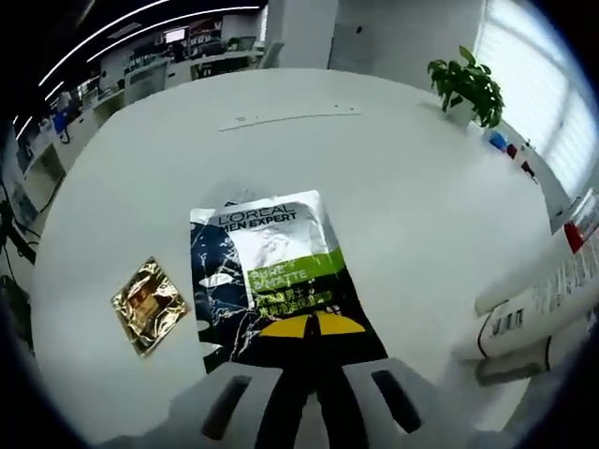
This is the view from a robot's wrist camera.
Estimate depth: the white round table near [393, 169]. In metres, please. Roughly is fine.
0.24
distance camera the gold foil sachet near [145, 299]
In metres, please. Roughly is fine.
0.12
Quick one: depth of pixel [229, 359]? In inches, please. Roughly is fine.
4
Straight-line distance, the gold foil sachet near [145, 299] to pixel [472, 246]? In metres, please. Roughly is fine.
0.34
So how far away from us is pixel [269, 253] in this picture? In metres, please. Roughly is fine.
0.15
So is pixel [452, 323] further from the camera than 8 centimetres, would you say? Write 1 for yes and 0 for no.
1
